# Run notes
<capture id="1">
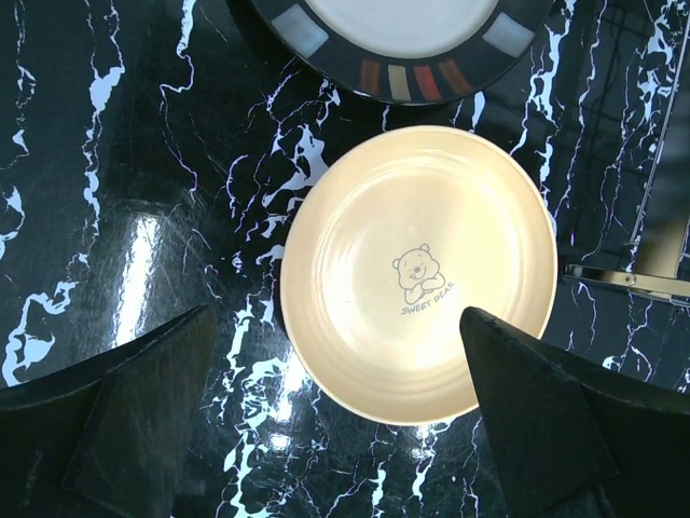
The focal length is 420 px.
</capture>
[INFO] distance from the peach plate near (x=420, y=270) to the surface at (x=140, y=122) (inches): 7.9
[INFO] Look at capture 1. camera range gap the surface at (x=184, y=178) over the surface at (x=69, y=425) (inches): 7.3
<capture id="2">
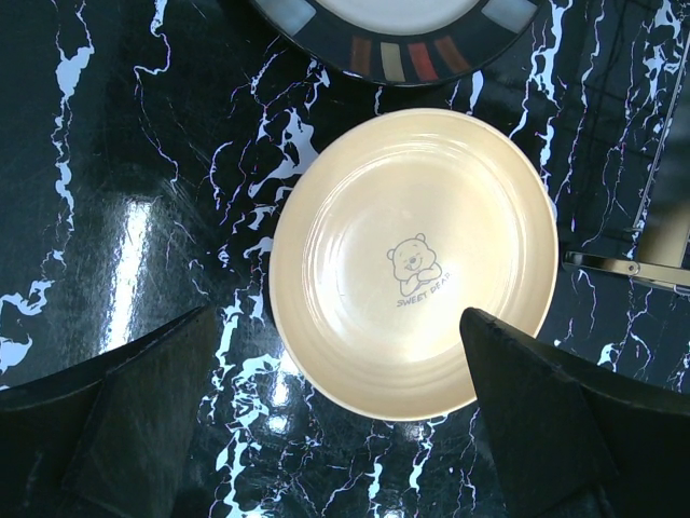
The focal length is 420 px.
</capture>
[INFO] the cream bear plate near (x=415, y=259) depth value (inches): 11.3
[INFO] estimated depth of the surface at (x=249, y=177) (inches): 9.9
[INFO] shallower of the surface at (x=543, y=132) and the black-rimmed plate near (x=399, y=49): black-rimmed plate near (x=399, y=49)
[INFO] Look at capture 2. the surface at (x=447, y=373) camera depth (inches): 11.7
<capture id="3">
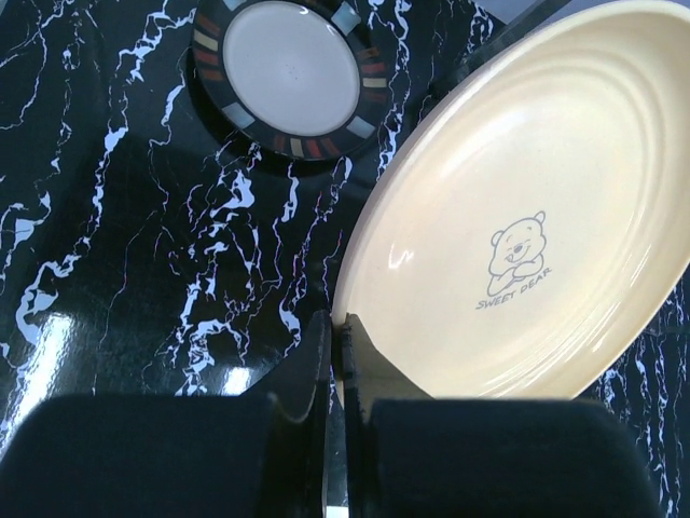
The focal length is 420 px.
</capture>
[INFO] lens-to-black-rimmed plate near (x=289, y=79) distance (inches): 18.2
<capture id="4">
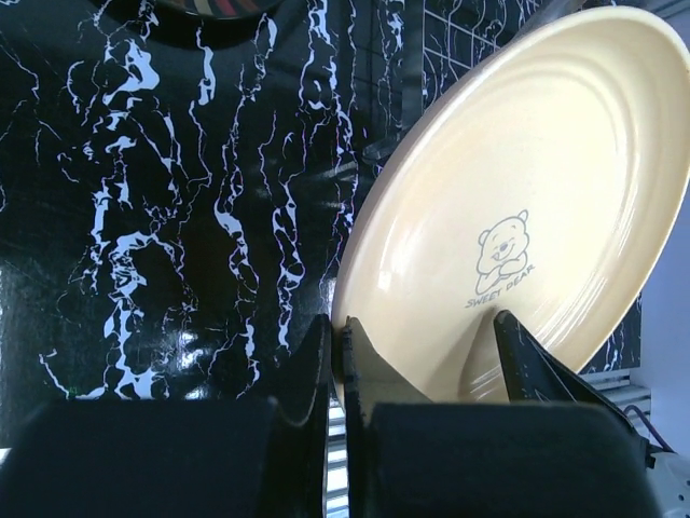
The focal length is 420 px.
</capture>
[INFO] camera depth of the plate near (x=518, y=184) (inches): 6.7
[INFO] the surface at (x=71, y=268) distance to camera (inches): 12.2
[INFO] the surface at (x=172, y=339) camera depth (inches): 13.7
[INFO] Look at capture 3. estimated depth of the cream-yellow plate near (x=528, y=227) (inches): 6.9
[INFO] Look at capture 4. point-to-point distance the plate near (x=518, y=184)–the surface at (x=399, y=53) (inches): 14.8
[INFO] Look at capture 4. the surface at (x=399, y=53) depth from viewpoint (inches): 19.0
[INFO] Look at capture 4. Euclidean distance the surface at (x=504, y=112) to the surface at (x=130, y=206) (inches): 11.6
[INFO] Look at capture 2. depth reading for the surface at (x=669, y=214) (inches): 10.3
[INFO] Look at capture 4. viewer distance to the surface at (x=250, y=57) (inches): 15.2
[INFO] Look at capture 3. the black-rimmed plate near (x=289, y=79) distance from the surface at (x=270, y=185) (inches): 4.8
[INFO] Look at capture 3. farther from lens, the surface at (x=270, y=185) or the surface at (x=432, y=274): surface at (x=270, y=185)
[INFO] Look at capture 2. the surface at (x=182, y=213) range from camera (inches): 9.6
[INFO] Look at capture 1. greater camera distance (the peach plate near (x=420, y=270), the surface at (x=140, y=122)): peach plate near (x=420, y=270)
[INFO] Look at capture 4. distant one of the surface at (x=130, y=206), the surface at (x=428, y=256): surface at (x=130, y=206)
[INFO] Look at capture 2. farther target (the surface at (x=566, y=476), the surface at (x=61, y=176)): surface at (x=61, y=176)
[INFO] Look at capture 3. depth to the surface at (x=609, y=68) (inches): 5.5
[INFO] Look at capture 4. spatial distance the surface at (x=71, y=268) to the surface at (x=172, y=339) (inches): 3.7
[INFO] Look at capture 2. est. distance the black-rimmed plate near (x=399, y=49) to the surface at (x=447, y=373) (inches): 8.4
